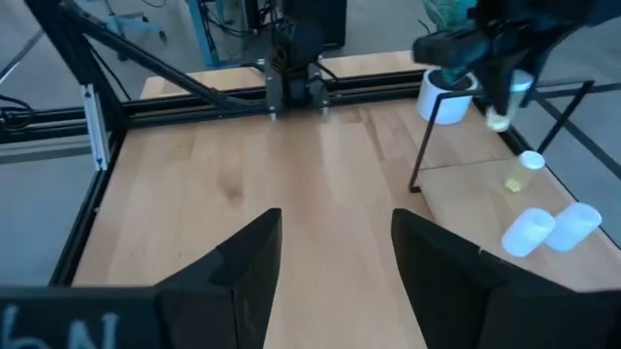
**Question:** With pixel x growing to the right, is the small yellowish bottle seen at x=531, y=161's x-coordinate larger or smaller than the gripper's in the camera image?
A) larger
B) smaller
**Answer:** A

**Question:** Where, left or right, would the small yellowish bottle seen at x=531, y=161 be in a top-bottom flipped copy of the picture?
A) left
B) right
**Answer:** B

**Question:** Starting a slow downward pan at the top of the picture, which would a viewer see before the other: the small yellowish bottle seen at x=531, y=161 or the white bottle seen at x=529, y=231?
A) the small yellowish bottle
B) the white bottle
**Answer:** A

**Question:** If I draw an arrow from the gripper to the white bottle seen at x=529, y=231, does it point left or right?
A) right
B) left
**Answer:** A

